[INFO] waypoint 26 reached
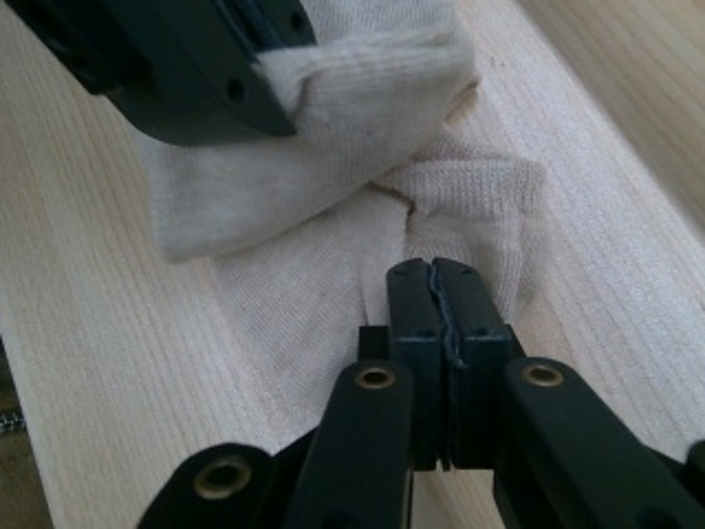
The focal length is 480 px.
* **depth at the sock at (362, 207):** 11 cm
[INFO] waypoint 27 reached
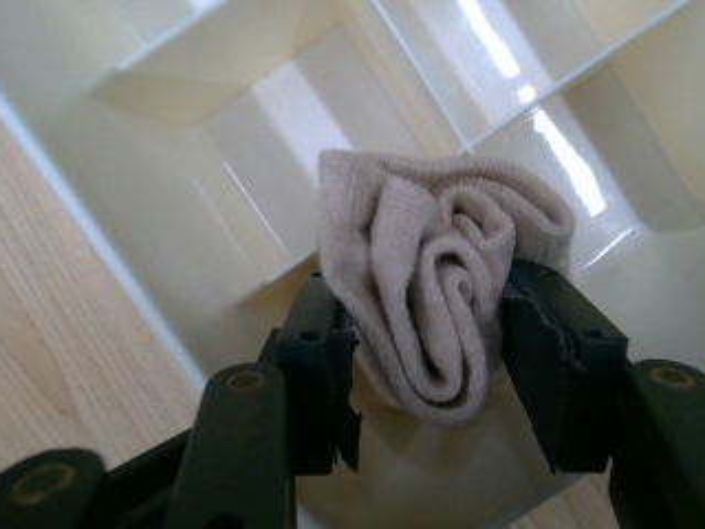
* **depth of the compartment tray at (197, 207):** 13 cm
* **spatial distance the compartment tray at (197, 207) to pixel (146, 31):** 7 cm
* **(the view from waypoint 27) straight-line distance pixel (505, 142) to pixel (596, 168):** 3 cm
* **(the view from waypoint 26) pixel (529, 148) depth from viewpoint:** 12 cm
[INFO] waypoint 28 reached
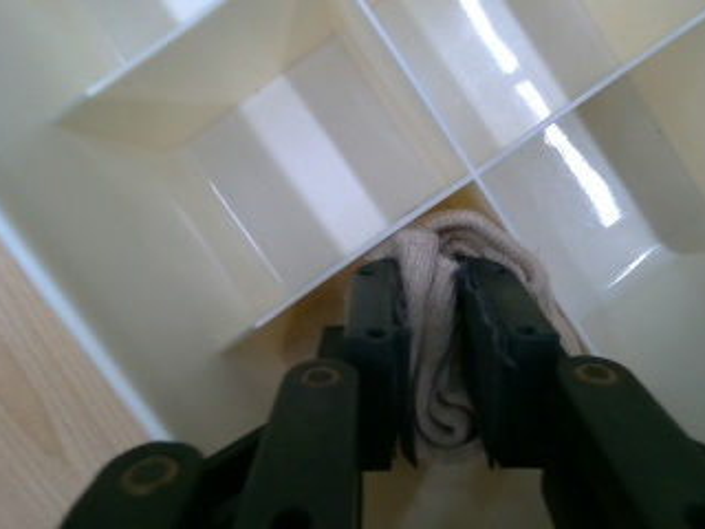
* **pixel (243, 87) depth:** 14 cm
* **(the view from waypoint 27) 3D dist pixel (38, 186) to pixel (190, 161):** 6 cm
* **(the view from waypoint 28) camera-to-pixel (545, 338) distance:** 7 cm
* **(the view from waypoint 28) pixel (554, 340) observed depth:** 7 cm
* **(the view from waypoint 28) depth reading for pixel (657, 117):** 13 cm
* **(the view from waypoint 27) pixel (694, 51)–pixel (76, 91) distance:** 14 cm
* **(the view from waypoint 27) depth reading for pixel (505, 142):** 15 cm
